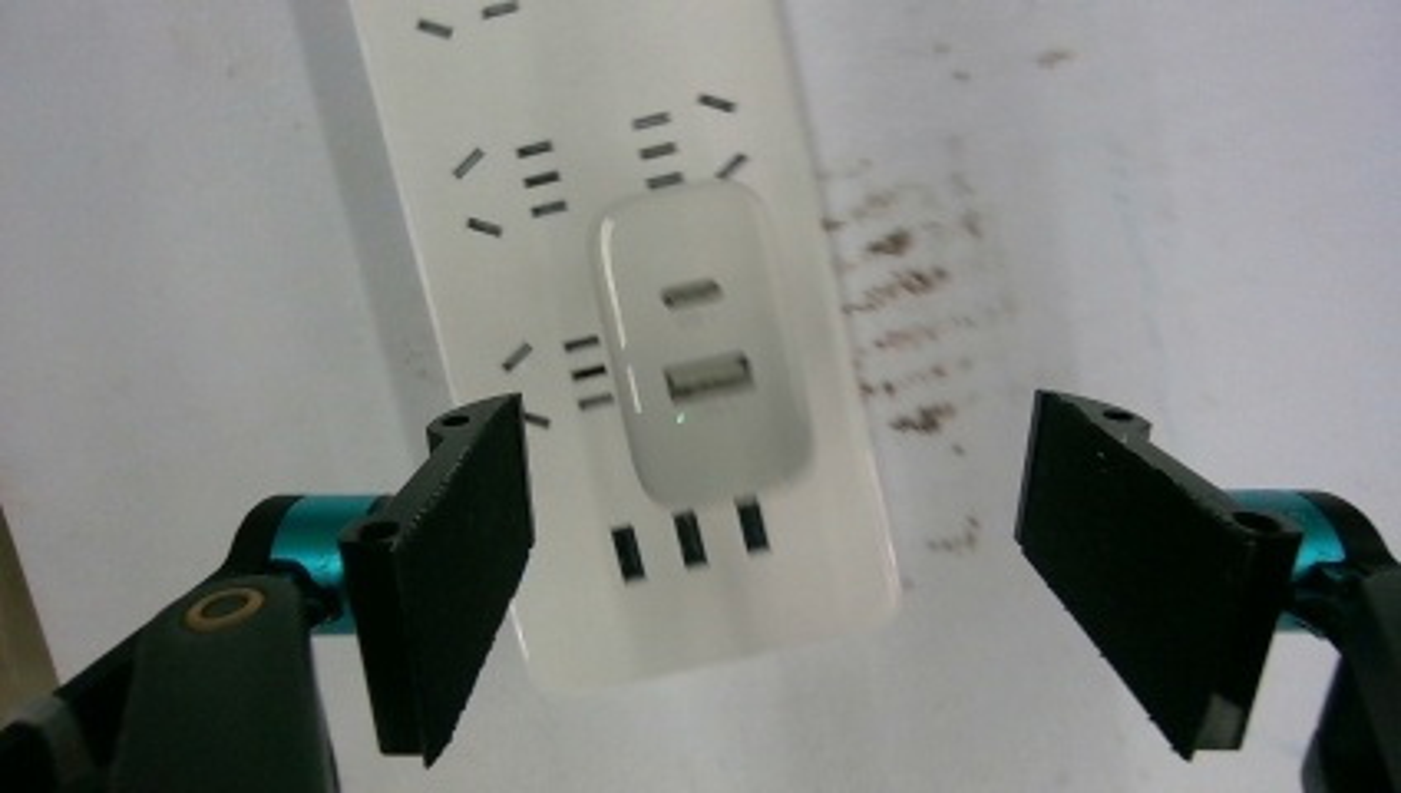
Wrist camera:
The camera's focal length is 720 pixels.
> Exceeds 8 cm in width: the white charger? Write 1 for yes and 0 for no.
0
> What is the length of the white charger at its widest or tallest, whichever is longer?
roughly 6.7 cm
